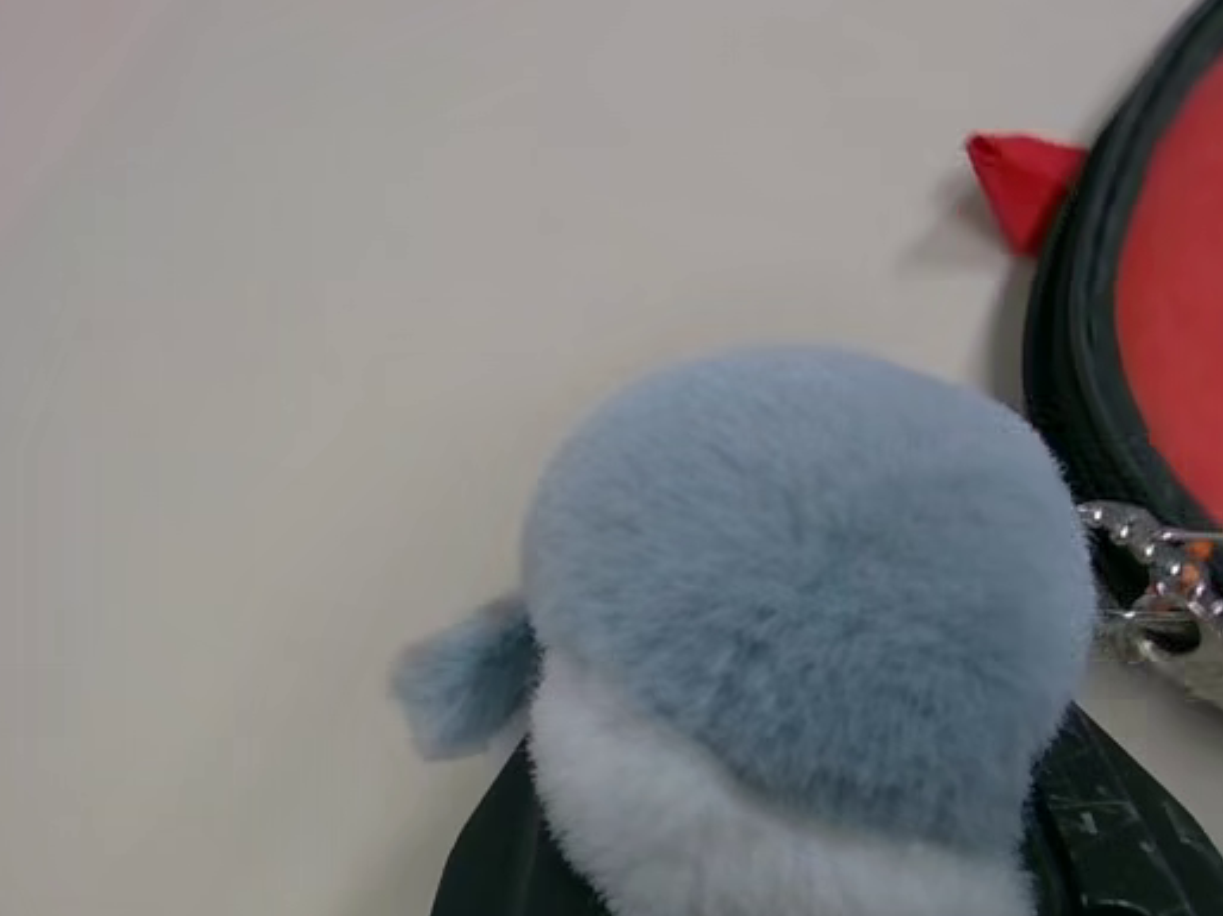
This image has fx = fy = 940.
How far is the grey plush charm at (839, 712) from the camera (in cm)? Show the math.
True span ≈ 4.6 cm
Endpoints: (598, 890), (1082, 535)
Span in pixels = √((1082 - 598)² + (890 - 535)²) = 600 px
Distance from the camera = focal length × true span / span in pixels = 940 × 4.6 / 600 = 7.2 cm
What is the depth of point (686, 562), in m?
0.068
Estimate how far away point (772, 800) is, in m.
0.063
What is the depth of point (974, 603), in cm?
6.7
